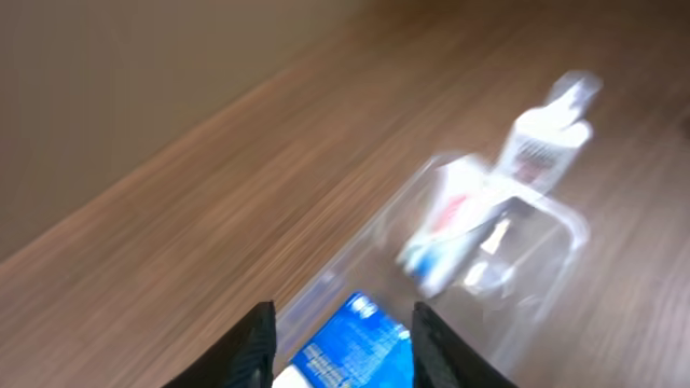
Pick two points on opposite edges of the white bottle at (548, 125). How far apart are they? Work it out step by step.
Real span ≈ 5.5 cm
Endpoints: (528, 111), (579, 148)
Span in the image = √((579 - 528)² + (148 - 111)²) = 63 px
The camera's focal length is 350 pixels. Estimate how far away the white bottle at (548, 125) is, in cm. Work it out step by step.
Distance = focal length · real span / span in the image = 350 · 5.5 / 63 = 30.6 cm
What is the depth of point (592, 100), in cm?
45.2
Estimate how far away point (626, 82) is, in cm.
46.4
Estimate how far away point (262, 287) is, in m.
0.354
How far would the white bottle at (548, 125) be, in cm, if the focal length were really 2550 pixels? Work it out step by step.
Distance = focal length · real span / span in the image = 2550 · 5.5 / 63 = 222.6 cm
